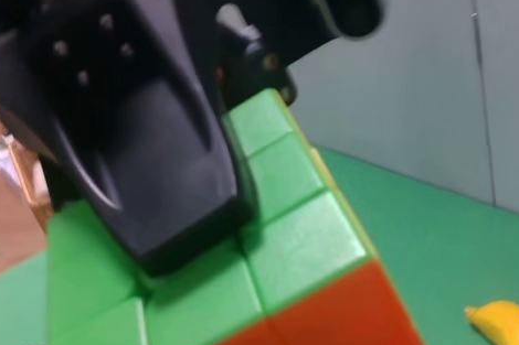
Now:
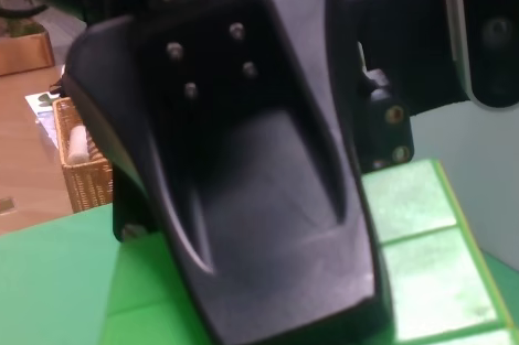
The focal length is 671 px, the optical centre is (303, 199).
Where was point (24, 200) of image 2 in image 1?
[6, 247]
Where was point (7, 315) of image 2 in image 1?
out of view
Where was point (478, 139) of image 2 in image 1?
[419, 85]
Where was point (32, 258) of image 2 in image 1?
[15, 302]
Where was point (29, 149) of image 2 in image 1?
out of view
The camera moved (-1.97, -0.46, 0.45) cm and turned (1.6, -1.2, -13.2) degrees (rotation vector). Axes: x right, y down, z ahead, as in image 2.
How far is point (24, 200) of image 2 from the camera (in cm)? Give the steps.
Match in image 1: (6, 247)
Lens distortion: small
Without the rotation = (6, 247) rotated by (-1.6, 1.2, 13.2) degrees = (17, 198)
Disparity in x = 17 − 24 = -7 px, too small to triangulate
Estimated depth ≈ 211.1 cm
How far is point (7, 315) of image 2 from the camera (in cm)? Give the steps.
Match in image 1: out of view, so can't triangulate
Estimated depth ≈ 58.4 cm
